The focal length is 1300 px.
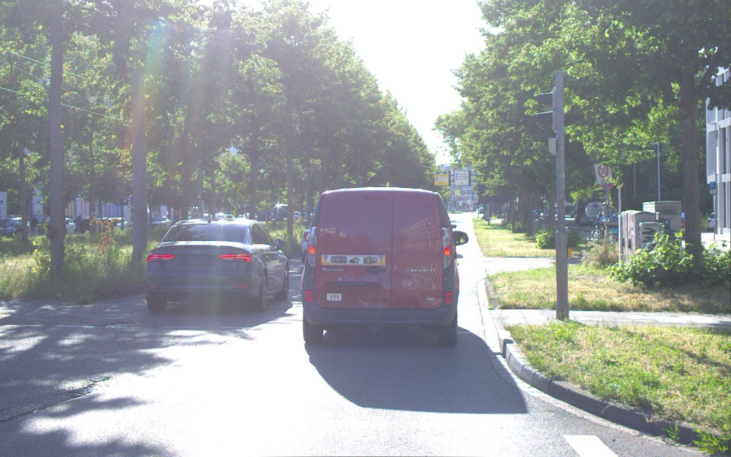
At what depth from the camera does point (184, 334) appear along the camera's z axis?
51.2 ft

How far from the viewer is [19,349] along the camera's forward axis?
46.4 feet

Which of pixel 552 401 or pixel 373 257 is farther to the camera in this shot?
pixel 373 257

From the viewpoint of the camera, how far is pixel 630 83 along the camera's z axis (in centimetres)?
2313

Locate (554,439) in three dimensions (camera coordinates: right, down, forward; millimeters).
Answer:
(1320, 1473, 8976)

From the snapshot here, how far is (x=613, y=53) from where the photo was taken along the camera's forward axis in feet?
77.7

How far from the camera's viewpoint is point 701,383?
1060 centimetres

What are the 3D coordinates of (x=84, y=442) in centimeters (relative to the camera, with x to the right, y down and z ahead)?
(-183, 143, 857)

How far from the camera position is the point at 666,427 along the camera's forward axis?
9.22m

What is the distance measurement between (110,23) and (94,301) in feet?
18.6

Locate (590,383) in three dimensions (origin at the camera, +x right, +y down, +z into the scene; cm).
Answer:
(189, 132, 1085)

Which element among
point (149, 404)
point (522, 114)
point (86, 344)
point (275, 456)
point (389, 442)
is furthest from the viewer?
point (522, 114)

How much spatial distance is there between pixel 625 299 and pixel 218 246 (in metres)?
6.65

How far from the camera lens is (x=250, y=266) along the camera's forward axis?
18159mm

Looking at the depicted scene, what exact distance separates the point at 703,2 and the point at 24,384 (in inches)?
451

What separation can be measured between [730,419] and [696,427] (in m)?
0.24

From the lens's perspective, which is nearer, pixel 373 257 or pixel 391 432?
pixel 391 432

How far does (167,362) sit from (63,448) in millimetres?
4478

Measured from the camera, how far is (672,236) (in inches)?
971

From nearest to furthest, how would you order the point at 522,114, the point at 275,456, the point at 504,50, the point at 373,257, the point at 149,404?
the point at 275,456 < the point at 149,404 < the point at 373,257 < the point at 522,114 < the point at 504,50

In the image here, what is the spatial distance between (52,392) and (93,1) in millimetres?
14147

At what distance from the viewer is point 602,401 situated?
10.3 meters

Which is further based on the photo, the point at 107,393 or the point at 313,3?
the point at 313,3
